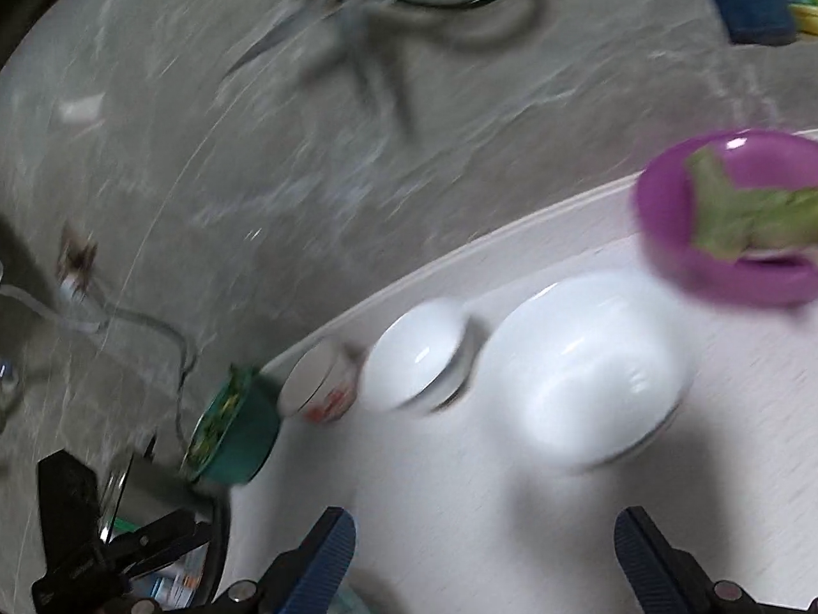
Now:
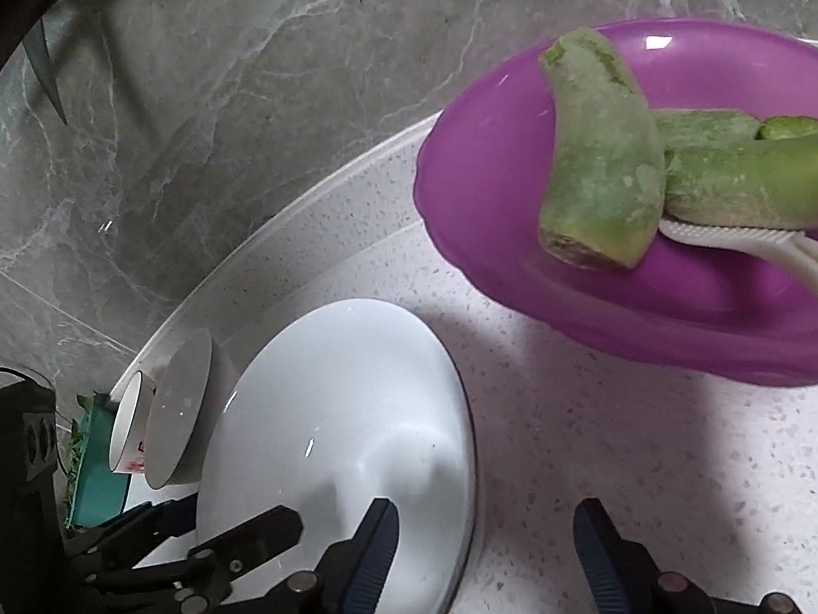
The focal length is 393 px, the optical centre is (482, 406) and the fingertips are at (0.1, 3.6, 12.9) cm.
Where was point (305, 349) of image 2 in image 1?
[566, 299]
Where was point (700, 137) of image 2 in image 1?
[761, 204]
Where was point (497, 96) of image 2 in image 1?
[659, 177]
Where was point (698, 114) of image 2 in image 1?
[759, 191]
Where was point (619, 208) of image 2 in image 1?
[728, 238]
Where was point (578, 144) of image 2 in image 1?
[708, 208]
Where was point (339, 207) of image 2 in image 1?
[544, 233]
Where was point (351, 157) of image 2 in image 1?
[555, 201]
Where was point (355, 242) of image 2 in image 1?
[554, 256]
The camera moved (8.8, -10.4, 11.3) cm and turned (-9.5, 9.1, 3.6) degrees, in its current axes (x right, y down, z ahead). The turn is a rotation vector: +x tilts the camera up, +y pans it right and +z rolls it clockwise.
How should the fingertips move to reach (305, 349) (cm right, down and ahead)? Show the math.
Same point in image 1: (566, 299)
Lens distortion: too large to triangulate
Estimated depth: about 17.1 cm
Right of the camera: about -8.4 cm
Down from the camera: about -2.7 cm
From the fingertips = (right, down, depth) - fingertips = (-8.4, -2.7, 17.1) - (0.1, 3.6, 12.9) = (-8.5, -6.3, 4.2) cm
Is that point where the fingertips would close? no
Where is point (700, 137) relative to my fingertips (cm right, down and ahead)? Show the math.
Same point in image 1: (761, 204)
Lens distortion: too large to triangulate
Estimated depth: about 11.2 cm
Right of the camera: about 8.8 cm
Down from the camera: about -10.9 cm
From the fingertips = (right, down, depth) - fingertips = (8.8, -10.9, 11.2) - (0.1, 3.6, 12.9) = (8.7, -14.5, -1.7) cm
Is that point where the fingertips would close? no
